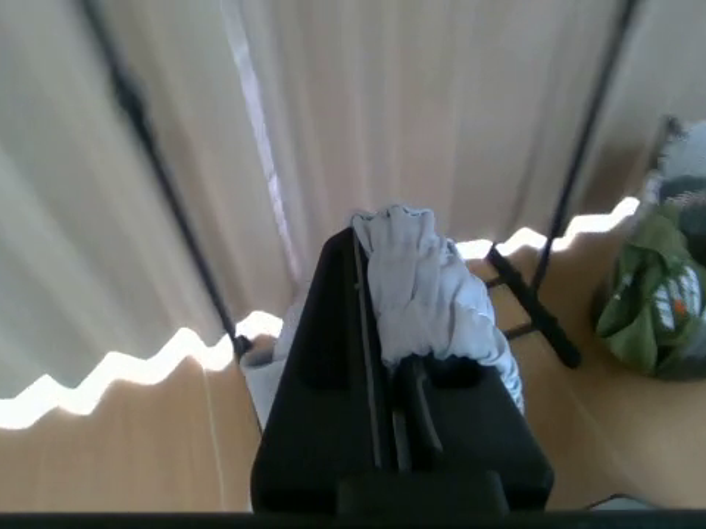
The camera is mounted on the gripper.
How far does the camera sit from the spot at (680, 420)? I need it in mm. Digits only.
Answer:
1080
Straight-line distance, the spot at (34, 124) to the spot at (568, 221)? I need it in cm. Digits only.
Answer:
127.8
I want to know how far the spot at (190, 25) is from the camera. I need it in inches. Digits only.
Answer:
27.1
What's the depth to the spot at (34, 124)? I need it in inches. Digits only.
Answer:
28.0
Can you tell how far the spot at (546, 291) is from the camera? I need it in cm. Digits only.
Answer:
133.1
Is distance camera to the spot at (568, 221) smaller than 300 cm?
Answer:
yes
